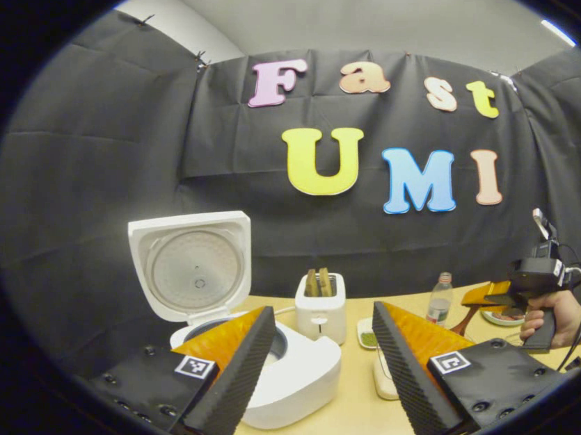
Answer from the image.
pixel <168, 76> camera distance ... 787 mm.
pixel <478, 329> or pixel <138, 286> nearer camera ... Pixel <478, 329>.
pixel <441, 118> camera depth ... 790 mm.
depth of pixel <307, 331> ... 540 mm.
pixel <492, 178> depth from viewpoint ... 745 mm.
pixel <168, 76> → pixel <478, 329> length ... 1760 mm.
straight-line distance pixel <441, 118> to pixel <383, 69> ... 414 mm.
